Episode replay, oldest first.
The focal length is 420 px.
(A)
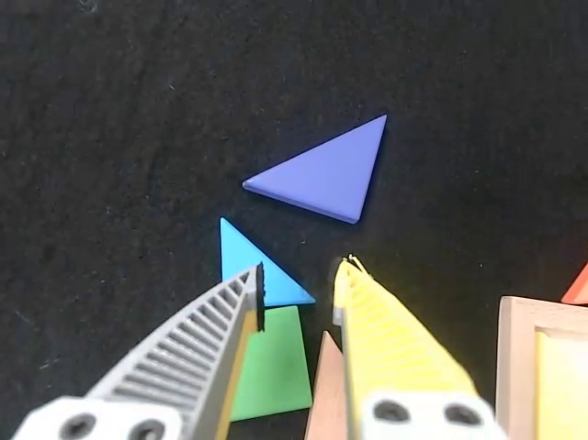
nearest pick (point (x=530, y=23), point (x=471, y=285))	Point (x=471, y=285).
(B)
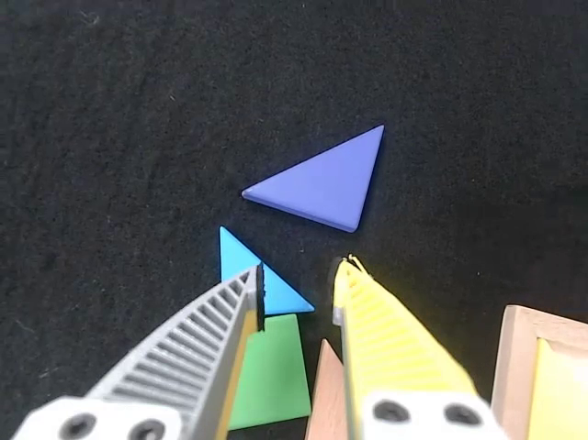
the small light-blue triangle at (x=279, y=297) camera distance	0.15 metres.
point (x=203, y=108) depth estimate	0.18 metres.
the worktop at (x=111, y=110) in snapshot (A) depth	0.17 metres.
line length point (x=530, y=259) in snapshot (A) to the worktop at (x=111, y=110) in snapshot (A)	0.18 metres.
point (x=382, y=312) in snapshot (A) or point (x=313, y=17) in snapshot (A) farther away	Point (x=313, y=17) in snapshot (A).
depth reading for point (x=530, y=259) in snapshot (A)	0.17 metres.
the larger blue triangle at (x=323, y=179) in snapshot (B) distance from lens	0.17 metres.
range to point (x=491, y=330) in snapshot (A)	0.16 metres.
